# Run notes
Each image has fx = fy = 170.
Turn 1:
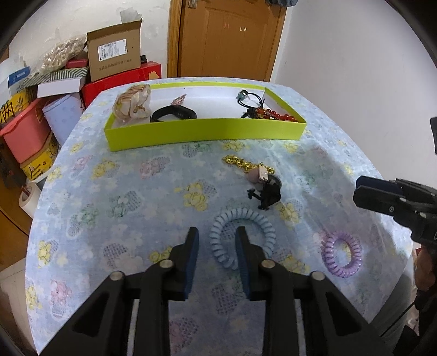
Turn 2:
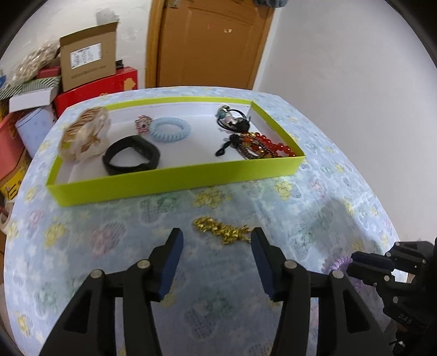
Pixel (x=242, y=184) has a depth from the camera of 6.8 inches.
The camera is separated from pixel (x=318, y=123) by 39.0 inches.
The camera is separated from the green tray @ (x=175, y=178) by 5.4 inches.
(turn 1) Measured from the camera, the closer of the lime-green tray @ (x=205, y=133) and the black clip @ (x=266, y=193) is the black clip.
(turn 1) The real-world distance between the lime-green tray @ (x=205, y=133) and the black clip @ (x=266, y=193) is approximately 4.1 inches.
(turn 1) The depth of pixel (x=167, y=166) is 6.7 inches.
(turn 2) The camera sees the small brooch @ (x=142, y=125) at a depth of 7.7 inches.
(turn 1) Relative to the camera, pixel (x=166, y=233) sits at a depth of 5.0 inches.
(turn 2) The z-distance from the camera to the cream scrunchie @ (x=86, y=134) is 5.0 inches.
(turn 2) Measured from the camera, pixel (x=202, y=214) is 5.7 inches away.
